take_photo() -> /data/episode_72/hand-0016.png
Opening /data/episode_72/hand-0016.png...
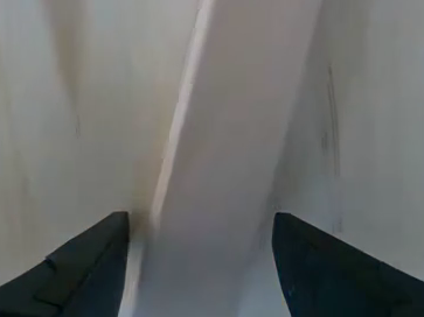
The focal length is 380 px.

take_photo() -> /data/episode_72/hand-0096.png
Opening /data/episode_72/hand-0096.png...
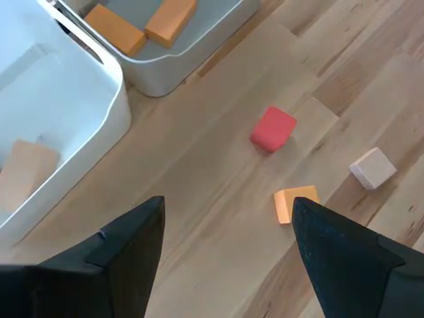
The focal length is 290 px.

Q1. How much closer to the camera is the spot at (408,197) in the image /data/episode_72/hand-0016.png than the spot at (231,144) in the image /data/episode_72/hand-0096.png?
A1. 15.1 cm

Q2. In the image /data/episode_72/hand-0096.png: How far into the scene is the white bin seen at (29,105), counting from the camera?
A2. 28.4 cm

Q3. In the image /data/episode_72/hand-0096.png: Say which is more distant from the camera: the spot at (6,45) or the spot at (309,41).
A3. the spot at (309,41)

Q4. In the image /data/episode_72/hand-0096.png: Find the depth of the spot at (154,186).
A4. 27.6 cm

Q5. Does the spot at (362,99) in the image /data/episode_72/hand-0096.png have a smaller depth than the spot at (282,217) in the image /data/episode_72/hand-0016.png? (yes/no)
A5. no

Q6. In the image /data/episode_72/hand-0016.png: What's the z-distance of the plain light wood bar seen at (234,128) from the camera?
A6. 10.7 cm

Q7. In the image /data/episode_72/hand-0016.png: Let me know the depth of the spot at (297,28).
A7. 10.6 cm

